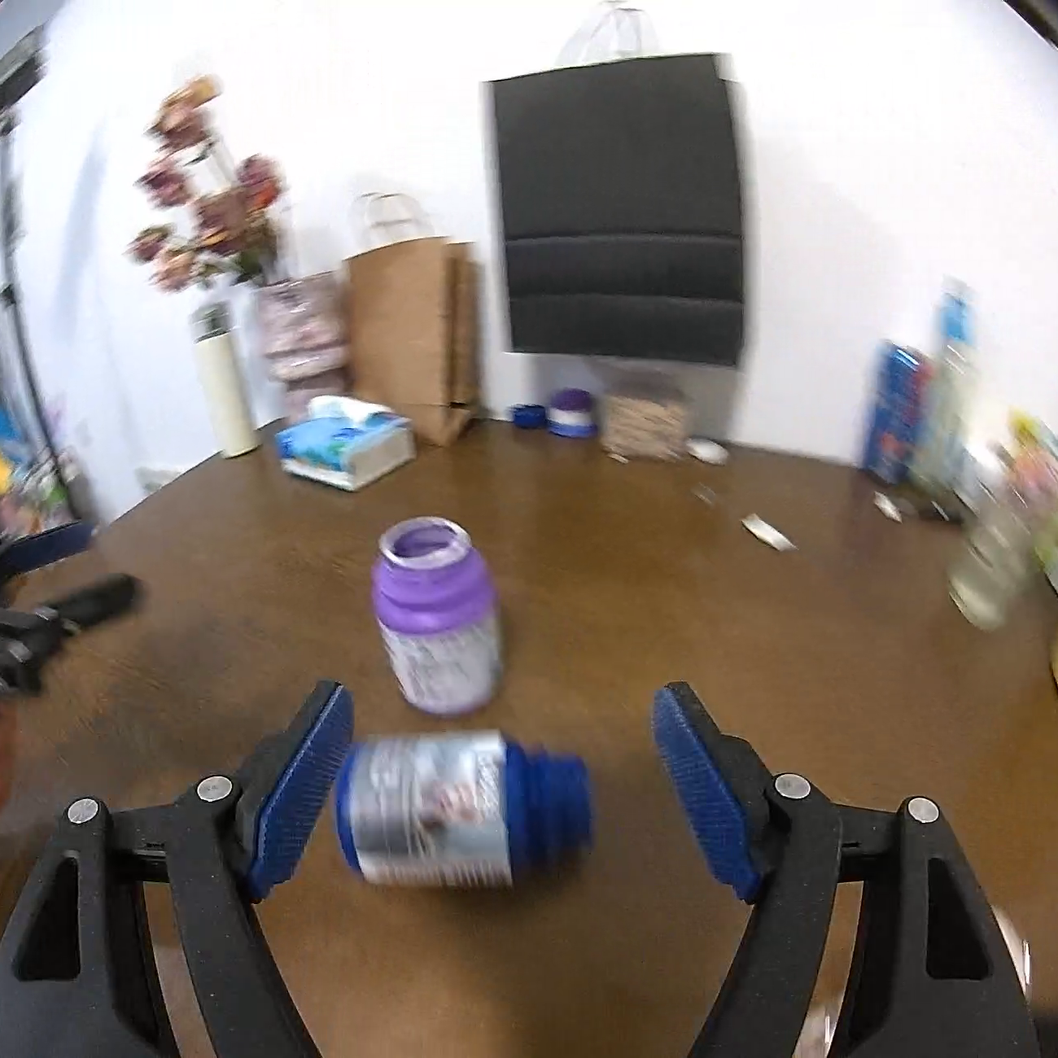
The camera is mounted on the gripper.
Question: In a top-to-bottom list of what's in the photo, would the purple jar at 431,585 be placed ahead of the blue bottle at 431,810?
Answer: yes

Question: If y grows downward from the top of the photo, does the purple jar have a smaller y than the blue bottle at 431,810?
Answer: yes

